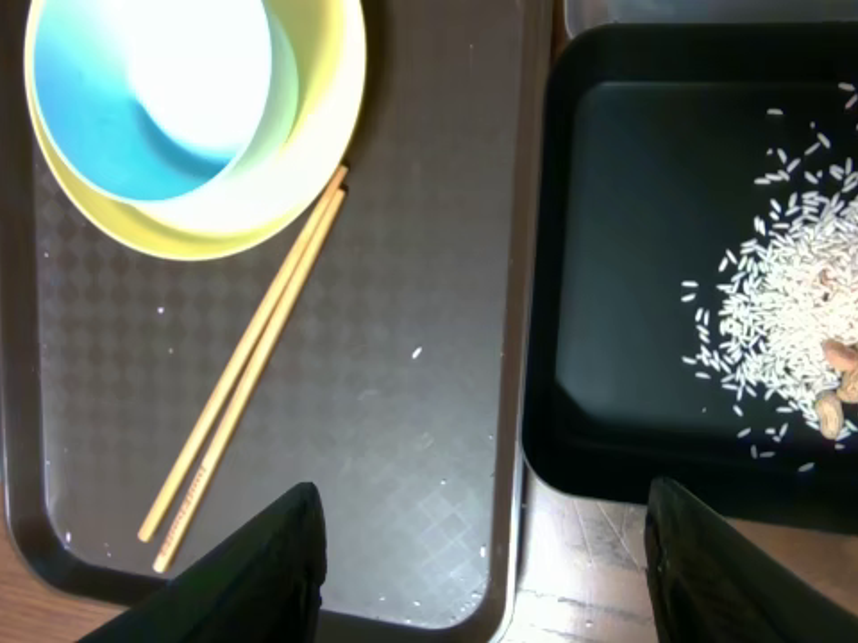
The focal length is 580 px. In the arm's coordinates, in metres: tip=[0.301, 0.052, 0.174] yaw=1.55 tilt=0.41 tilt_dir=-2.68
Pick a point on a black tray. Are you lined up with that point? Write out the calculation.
Black tray: at (664, 90)
Going straight down, the gripper lands at: (551, 368)
Gap right in the picture ≈ 0.046 m
Gap up in the picture ≈ 0.124 m
Picture right, in the arm's axes = (cos(yaw), sin(yaw)) = (cos(1.55), sin(1.55)) = (0.021, 1.000)
Picture up, in the arm's axes = (-sin(yaw), cos(yaw)) = (-1.000, 0.021)
Move = gap right × picture right + gap up × picture up = 0.046 × (0.021, 1.000) + 0.124 × (-1.000, 0.021) = (-0.123, 0.049) m
New position = tip + move = (0.301, 0.052) + (-0.123, 0.049) = (0.178, 0.101) m
Distance to move = √((-0.123)² + 0.049²) = 0.132 m
Lined up (within 0.02 m)? 0.132 ≥ 0.02, so no
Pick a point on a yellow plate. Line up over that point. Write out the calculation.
Yellow plate: at (326, 41)
Going straight down, the gripper lands at: (551, 368)
Gap right in the picture ≈ -0.107 m
Gap up in the picture ≈ 0.152 m
Picture right, in the arm's axes = (cos(yaw), sin(yaw)) = (cos(1.55), sin(1.55)) = (0.021, 1.000)
Picture up, in the arm's axes = (-sin(yaw), cos(yaw)) = (-1.000, 0.021)
Move = gap right × picture right + gap up × picture up = -0.107 × (0.021, 1.000) + 0.152 × (-1.000, 0.021) = (-0.154, -0.104) m
New position = tip + move = (0.301, 0.052) + (-0.154, -0.104) = (0.147, -0.052) m
Distance to move = √((-0.154)² + (-0.104)²) = 0.186 m
Lined up before the move (within 0.02 m)? 0.186 ≥ 0.02, so no
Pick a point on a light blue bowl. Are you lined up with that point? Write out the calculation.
Light blue bowl: at (154, 68)
Going straight down, the gripper lands at: (551, 368)
Gap right in the picture ≈ -0.205 m
Gap up in the picture ≈ 0.148 m
Picture right, in the arm's axes = (cos(yaw), sin(yaw)) = (cos(1.55), sin(1.55)) = (0.021, 1.000)
Picture up, in the arm's axes = (-sin(yaw), cos(yaw)) = (-1.000, 0.021)
Move = gap right × picture right + gap up × picture up = -0.205 × (0.021, 1.000) + 0.148 × (-1.000, 0.021) = (-0.152, -0.202) m
New position = tip + move = (0.301, 0.052) + (-0.152, -0.202) = (0.149, -0.150) m
Distance to move = √((-0.152)² + (-0.202)²) = 0.253 m
Lined up (within 0.02 m)? 0.253 ≥ 0.02, so no
